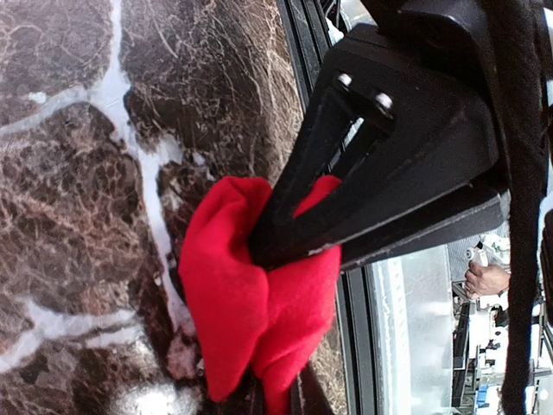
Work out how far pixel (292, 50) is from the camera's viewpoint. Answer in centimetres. 17.5 cm
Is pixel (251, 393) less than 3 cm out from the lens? No
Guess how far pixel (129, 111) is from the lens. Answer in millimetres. 82 mm
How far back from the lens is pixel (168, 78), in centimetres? 9.6 cm
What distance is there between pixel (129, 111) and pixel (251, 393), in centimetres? 8.7 cm
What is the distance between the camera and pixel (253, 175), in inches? 4.8 in
